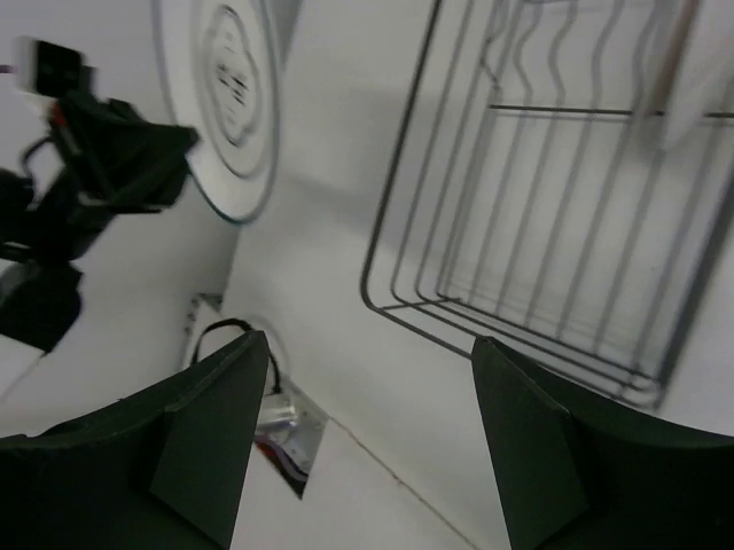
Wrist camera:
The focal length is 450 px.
- camera proximity point <654, 344> vs point <585, 55>: point <654, 344>
- true distance point <281, 325> to point <477, 133>: 0.392 m
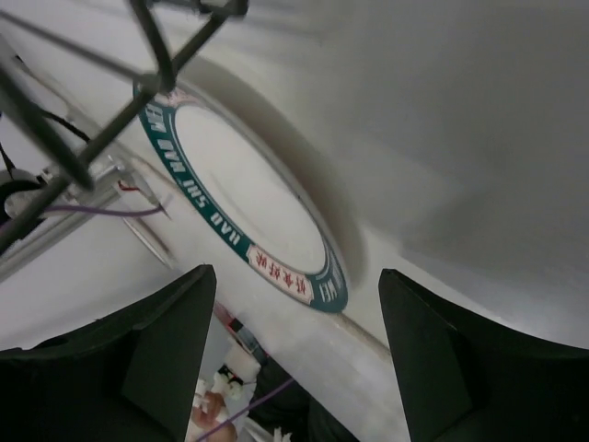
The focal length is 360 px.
- camera proximity point <31, 17> vs point <453, 212>: point <453, 212>
- true distance point <83, 72> to point <329, 41>: 0.320 m
